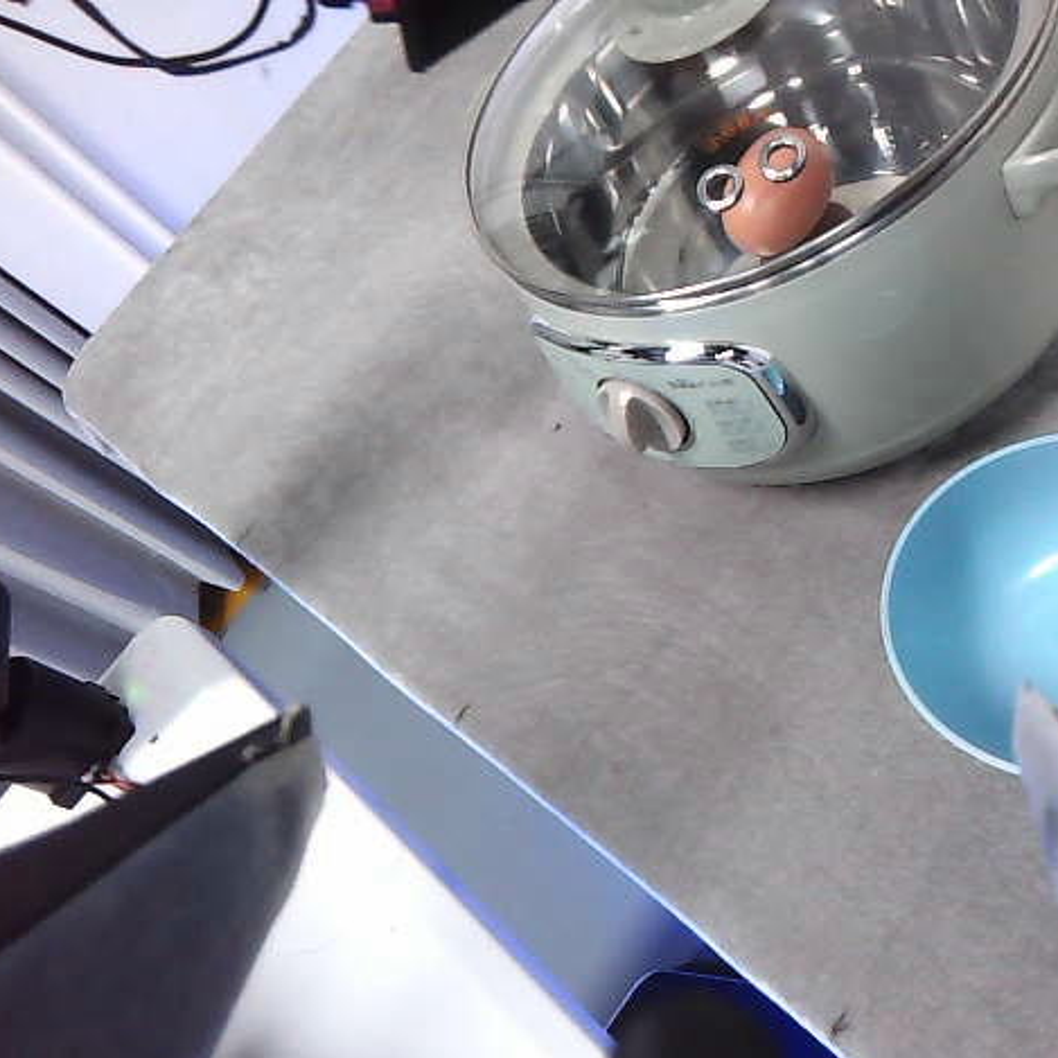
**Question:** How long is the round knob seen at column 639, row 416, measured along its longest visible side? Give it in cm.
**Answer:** Approx. 3.8 cm

